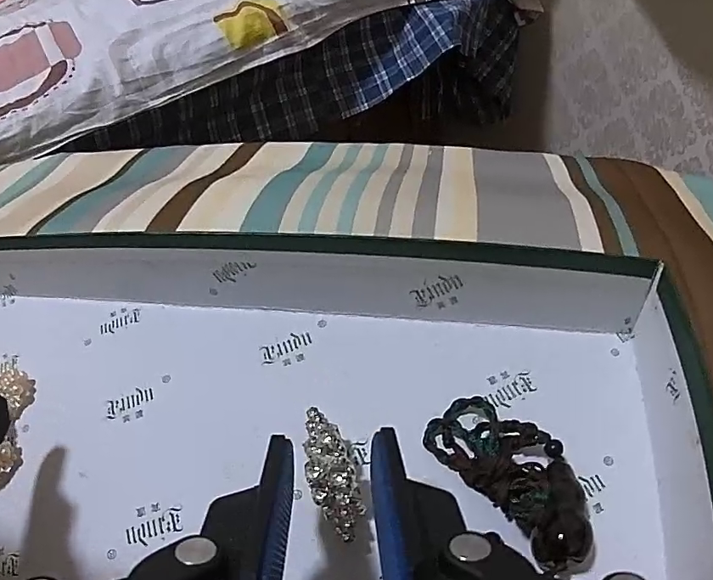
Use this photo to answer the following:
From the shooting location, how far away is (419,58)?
0.626 m

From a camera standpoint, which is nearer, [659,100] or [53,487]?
[53,487]

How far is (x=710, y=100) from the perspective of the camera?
56.8 cm

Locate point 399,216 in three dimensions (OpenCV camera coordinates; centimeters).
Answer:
(1.9, -3.2, 22.7)

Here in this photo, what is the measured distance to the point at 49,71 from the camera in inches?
18.81

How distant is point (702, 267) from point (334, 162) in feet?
0.687

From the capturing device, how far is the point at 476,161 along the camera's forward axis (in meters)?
0.300

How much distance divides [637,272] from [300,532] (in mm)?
136

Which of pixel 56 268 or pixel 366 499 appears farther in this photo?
pixel 56 268

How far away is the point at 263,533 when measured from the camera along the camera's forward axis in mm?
83

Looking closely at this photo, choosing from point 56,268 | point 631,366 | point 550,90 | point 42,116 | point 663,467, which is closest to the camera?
point 663,467

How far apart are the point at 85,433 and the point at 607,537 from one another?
0.172 meters

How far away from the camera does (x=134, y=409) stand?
166 mm

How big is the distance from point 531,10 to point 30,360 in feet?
2.731

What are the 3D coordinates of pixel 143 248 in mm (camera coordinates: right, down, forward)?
(-80, -16, 185)

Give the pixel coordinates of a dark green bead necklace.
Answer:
(515,470)

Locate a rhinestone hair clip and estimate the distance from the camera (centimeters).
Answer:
(334,480), 14.3 centimeters

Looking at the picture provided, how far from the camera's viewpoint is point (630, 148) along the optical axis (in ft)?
2.399

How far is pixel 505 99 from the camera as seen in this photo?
2.784ft
